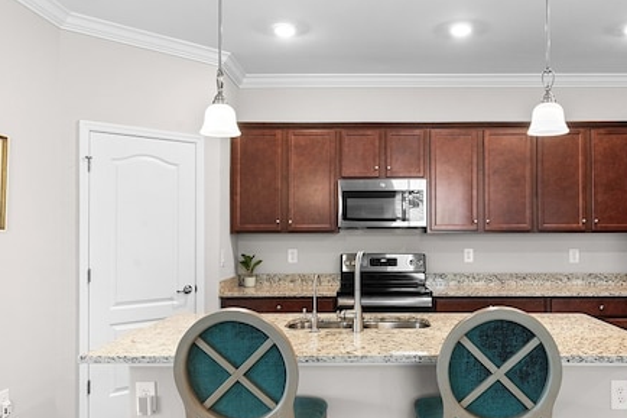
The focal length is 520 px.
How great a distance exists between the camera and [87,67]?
144 inches

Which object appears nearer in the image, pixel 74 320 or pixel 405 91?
pixel 74 320

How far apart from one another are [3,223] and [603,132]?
167 inches

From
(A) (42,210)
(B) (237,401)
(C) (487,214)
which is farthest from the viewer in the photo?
(C) (487,214)

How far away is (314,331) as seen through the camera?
2293 millimetres

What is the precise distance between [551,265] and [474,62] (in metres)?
1.86

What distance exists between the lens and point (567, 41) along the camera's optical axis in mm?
3621

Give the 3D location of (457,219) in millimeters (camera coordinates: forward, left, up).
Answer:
(4214, -1197, -84)

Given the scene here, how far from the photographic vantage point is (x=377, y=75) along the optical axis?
449cm

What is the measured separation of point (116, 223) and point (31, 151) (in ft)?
2.20

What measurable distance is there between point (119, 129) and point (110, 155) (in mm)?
187

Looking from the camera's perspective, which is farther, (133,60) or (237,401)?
(133,60)

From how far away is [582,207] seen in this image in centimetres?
410

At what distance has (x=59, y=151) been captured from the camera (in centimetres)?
350

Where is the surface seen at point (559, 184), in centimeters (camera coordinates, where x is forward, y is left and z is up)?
(413, -204, 21)

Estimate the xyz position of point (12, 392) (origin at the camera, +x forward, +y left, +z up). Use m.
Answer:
(2.99, 1.65, -1.02)

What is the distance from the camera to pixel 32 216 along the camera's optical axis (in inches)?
128

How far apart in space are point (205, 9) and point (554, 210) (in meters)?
3.01

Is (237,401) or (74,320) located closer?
(237,401)

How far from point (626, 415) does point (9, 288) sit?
315 cm

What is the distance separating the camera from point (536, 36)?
357 cm

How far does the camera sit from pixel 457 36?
363cm

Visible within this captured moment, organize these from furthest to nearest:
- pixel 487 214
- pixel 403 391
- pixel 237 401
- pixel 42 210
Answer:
1. pixel 487 214
2. pixel 42 210
3. pixel 403 391
4. pixel 237 401
